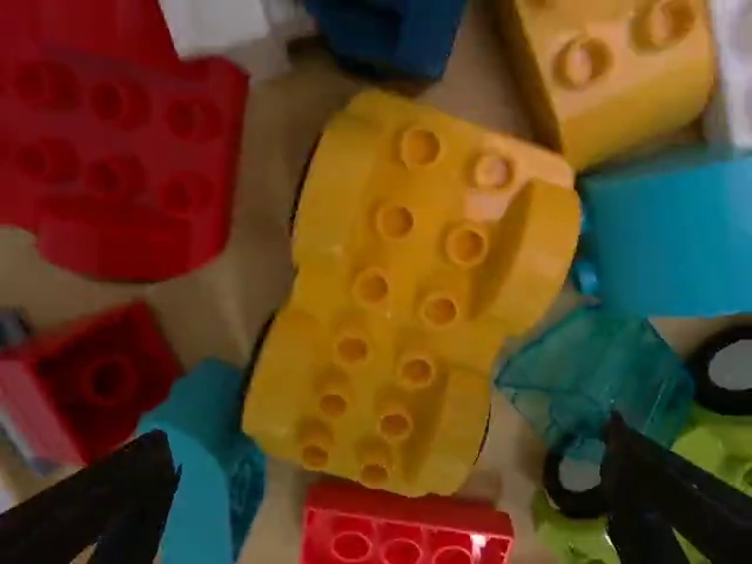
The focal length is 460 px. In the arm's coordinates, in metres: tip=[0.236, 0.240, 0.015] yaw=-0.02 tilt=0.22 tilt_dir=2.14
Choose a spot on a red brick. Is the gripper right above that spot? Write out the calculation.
Red brick: at (405, 529)
Going straight down, the gripper lands at: (397, 408)
Gap right in the image ≈ 0.001 m
Gap up in the image ≈ -0.051 m
Image right, in the arm's axes = (cos(yaw), sin(yaw)) = (cos(-0.02), sin(-0.02)) = (1.000, -0.020)
Image up, in the arm's axes = (-sin(yaw), cos(yaw)) = (0.020, 1.000)
Move = gap right * image right + gap up * image up = 0.001 * (1.000, -0.020) + (-0.051) * (0.020, 1.000) = (0.000, -0.051) m
New position = tip + move = (0.236, 0.240) + (0.000, -0.051) = (0.236, 0.189) m
Length of the move = sqrt(0.000^2 + (-0.051)^2) = 0.051 m
Lined up (within 0.02 m)? 0.051 >= 0.02, so no
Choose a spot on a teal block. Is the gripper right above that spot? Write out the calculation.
Teal block: at (670, 235)
Going straight down, the gripper lands at: (397, 408)
Gap right in the image ≈ 0.058 m
Gap up in the image ≈ 0.043 m
Image right, in the arm's axes = (cos(yaw), sin(yaw)) = (cos(-0.02), sin(-0.02)) = (1.000, -0.020)
Image up, in the arm's axes = (-sin(yaw), cos(yaw)) = (0.020, 1.000)
Move = gap right * image right + gap up * image up = 0.058 * (1.000, -0.020) + 0.043 * (0.020, 1.000) = (0.059, 0.042) m
New position = tip + move = (0.236, 0.240) + (0.059, 0.042) = (0.295, 0.282) m
Length of the move = sqrt(0.059^2 + 0.042^2) = 0.072 m
Lined up (within 0.02 m)? 0.072 >= 0.02, so no
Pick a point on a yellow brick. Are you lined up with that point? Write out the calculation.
Yellow brick: at (616, 69)
Going straight down, the gripper lands at: (397, 408)
Gap right in the image ≈ 0.044 m
Gap up in the image ≈ 0.076 m
Image right, in the arm's axes = (cos(yaw), sin(yaw)) = (cos(-0.02), sin(-0.02)) = (1.000, -0.020)
Image up, in the arm's axes = (-sin(yaw), cos(yaw)) = (0.020, 1.000)
Move = gap right * image right + gap up * image up = 0.044 * (1.000, -0.020) + 0.076 * (0.020, 1.000) = (0.046, 0.075) m
New position = tip + move = (0.236, 0.240) + (0.046, 0.075) = (0.282, 0.315) m
Length of the move = sqrt(0.046^2 + 0.075^2) = 0.088 m
Lined up (within 0.02 m)? 0.088 >= 0.02, so no
